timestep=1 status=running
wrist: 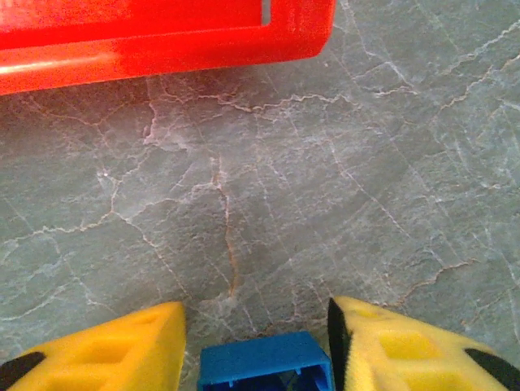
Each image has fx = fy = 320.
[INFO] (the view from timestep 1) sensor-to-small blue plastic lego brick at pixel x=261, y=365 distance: 8.2 cm
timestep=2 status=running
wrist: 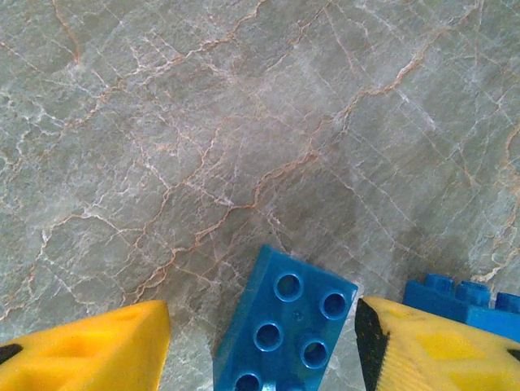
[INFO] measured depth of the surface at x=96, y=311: 11.1 cm
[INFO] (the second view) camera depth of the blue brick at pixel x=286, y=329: 9.8 cm
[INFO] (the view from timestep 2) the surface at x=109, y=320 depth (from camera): 7.7 cm
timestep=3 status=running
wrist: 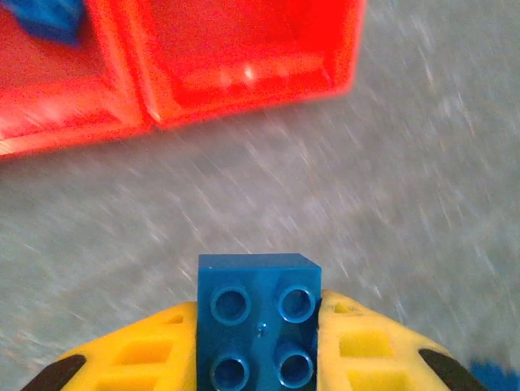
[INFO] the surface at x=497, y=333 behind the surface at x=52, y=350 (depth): 4.7 cm
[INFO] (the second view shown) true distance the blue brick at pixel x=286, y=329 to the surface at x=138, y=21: 11.7 cm
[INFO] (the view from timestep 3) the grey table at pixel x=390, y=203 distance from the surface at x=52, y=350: 21.9 cm
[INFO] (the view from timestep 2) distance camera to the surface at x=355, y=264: 12.5 cm
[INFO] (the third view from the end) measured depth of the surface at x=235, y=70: 10.2 cm
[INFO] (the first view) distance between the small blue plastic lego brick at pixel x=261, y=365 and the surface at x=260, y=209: 4.3 cm
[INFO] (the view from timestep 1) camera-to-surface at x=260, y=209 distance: 10.0 cm
